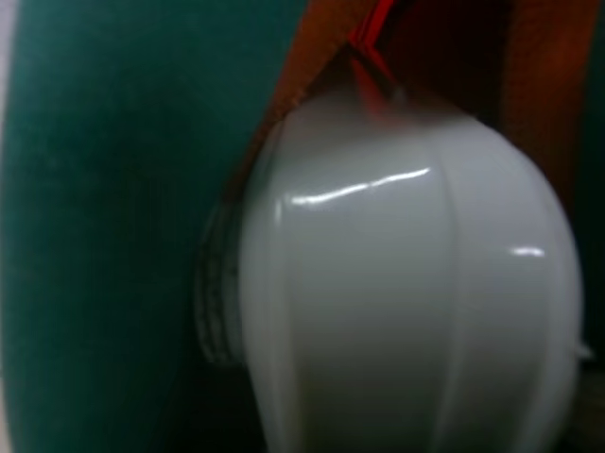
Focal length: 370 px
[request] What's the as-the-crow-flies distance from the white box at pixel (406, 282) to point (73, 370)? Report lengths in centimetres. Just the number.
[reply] 4.7
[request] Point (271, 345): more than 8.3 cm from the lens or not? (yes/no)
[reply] no
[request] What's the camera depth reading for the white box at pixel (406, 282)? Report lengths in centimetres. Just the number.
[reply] 5.6
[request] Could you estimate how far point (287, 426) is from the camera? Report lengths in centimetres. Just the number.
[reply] 5.5
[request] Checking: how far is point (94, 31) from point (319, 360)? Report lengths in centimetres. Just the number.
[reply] 4.7
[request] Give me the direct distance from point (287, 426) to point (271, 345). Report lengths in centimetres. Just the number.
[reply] 1.3
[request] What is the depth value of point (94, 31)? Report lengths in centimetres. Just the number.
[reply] 3.6
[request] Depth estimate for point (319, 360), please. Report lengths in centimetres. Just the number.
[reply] 5.2
